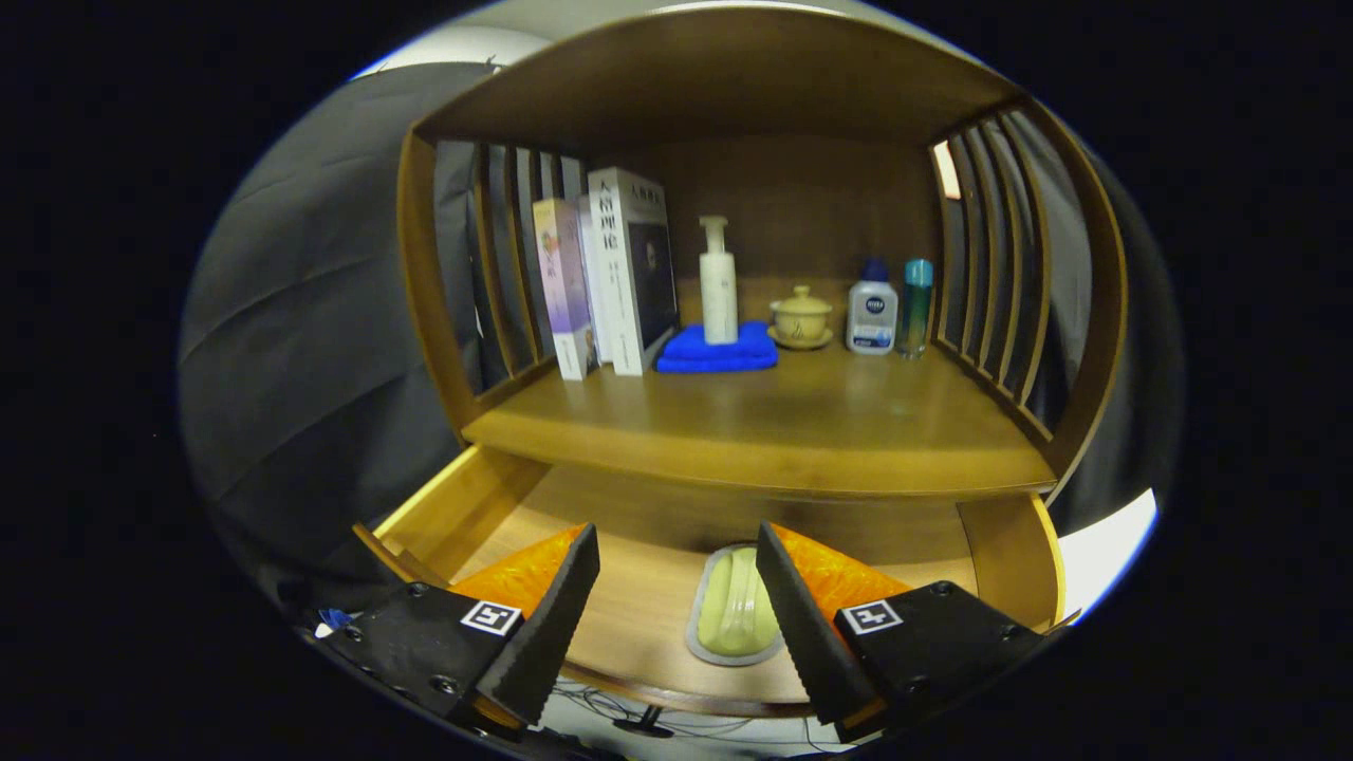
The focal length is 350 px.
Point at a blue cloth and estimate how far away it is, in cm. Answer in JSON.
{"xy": [688, 355], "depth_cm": 39.0}
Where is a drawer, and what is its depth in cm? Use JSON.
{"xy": [500, 500], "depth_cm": 32.5}
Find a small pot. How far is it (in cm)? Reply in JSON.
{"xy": [800, 313], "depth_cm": 39.4}
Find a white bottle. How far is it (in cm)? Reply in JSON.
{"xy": [871, 323], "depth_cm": 37.7}
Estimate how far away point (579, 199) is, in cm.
33.1
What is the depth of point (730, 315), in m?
0.423
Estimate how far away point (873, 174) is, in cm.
34.1
